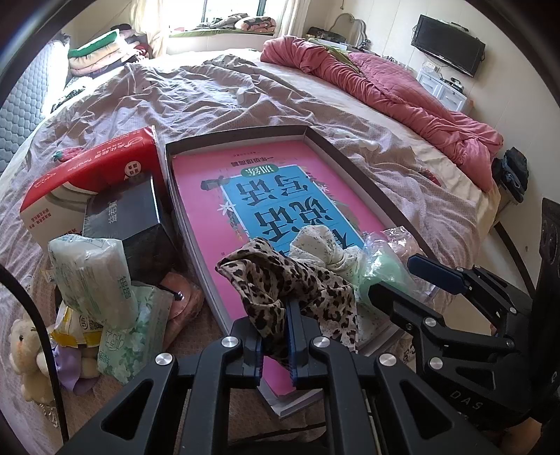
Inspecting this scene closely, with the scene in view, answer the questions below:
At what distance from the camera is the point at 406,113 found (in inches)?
21.56

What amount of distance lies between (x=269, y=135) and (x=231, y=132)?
0.061 metres

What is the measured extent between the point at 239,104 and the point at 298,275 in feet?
1.542

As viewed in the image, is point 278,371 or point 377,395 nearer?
point 377,395

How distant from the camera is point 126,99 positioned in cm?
34.2

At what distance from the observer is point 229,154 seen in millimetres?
268

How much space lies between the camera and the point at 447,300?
243 millimetres

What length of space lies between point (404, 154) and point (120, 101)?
681mm

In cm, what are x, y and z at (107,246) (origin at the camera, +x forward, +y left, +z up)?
(9.1, 9.4, -0.1)

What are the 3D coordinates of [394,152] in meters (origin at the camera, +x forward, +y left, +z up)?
(0.352, -0.231, 0.183)

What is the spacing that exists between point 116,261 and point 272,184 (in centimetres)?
19.5

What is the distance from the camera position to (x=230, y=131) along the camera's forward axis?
0.859 feet

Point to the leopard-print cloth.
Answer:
(298,280)

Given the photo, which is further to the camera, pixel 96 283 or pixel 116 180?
pixel 116 180

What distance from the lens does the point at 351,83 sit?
638 mm

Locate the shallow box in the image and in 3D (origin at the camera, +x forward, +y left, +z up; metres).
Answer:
(324,143), at (0.295, -0.070, 0.153)

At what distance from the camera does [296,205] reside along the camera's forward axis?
23.7cm

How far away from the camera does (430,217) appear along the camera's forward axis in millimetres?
294

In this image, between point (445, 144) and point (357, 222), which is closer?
point (357, 222)
